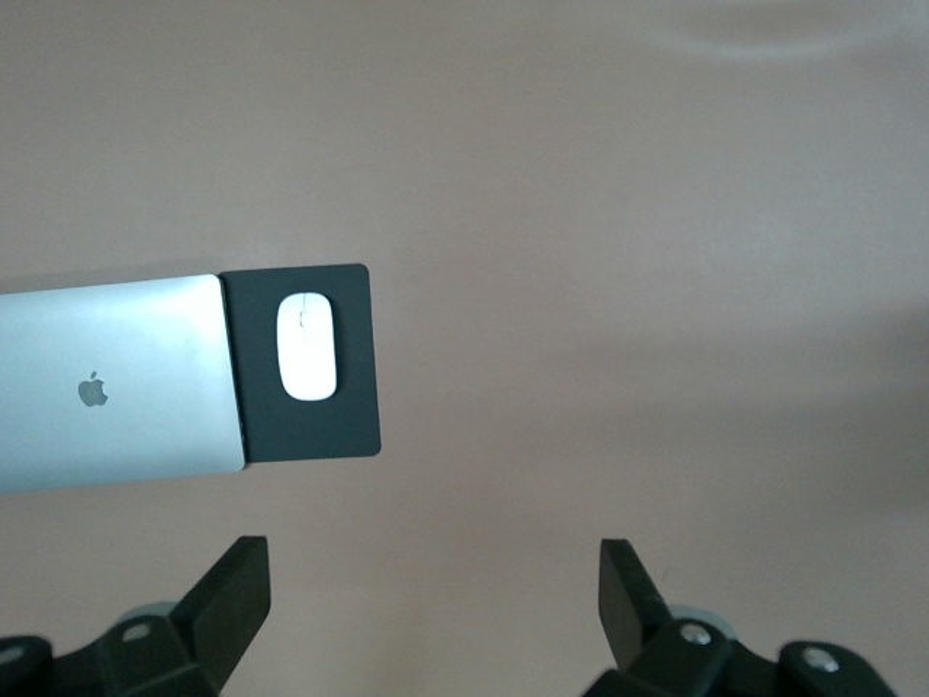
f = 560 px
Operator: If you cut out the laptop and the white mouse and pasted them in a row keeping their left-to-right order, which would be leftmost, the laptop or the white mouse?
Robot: the laptop
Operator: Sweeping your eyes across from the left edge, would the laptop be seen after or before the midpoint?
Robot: before
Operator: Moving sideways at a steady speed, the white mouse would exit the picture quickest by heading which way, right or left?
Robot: left
